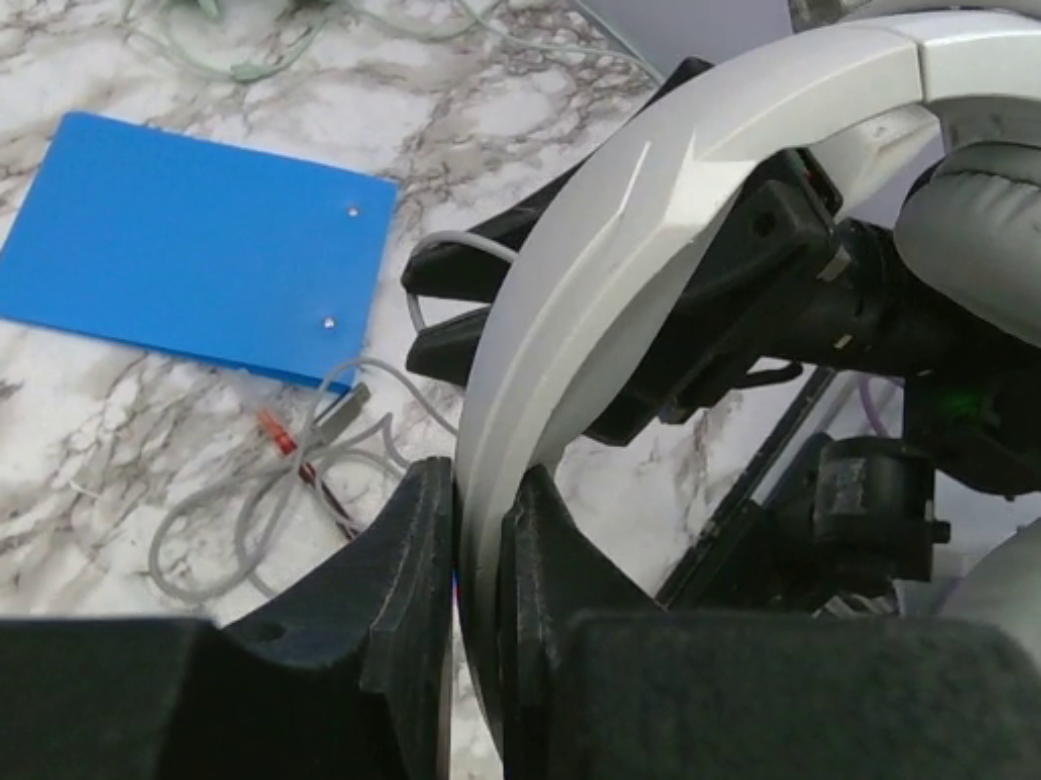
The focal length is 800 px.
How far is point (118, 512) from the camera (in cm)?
45.5
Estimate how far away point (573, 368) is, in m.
0.10
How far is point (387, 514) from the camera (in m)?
0.11
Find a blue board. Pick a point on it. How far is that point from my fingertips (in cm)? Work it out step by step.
Where the fingertips would meet: at (486, 480), depth ≈ 14.9 cm
Blue board: at (193, 249), depth ≈ 51.9 cm
Ahead = object depth − fingertip depth = 51.9 − 14.9 = 37.0 cm
Right of the fingertips ≈ -21.0 cm
Down from the fingertips ≈ -10.4 cm
Straight-line distance = √(ahead² + right² + down²) = √(37.0² + (-21.0)² + (-10.4)²) = 43.8 cm
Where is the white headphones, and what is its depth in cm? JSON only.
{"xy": [678, 209], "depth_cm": 10.1}
